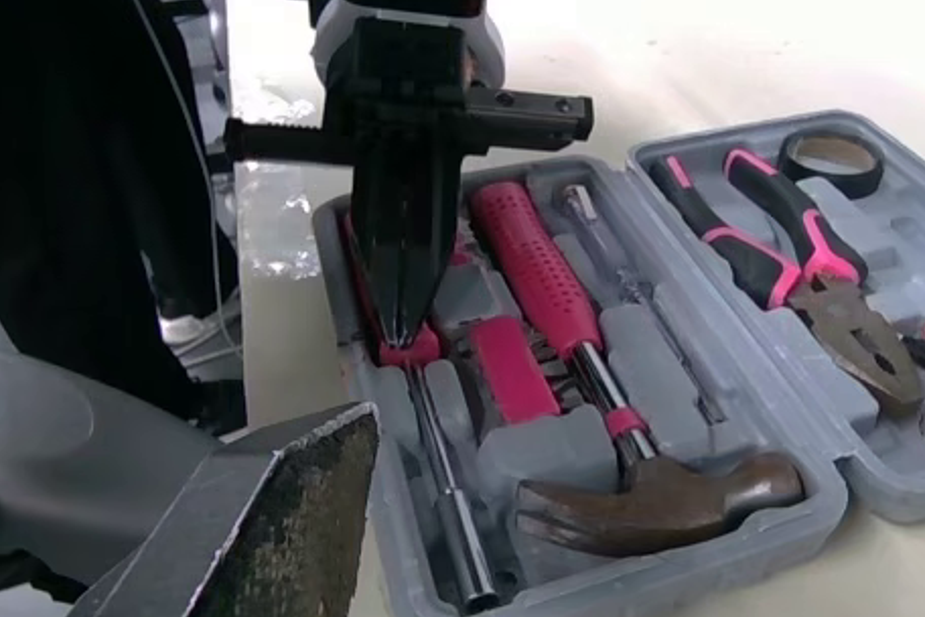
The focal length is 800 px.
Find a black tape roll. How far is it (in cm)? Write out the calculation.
Position in the image: (848, 161)
Opposite edges: (783, 145), (881, 176)
Size in pixels = sqrt((881 - 783)^2 + (176 - 145)^2) = 103 px
Real size: about 4.3 cm
Distance from the camera = focal length * real size / size in pixels = 800 * 4.3 / 103 = 33.4 cm
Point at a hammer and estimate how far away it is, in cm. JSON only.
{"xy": [672, 506], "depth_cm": 20.8}
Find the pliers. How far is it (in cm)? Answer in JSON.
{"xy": [816, 283], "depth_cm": 27.7}
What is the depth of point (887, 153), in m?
0.338
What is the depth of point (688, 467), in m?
0.227
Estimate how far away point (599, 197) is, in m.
0.317
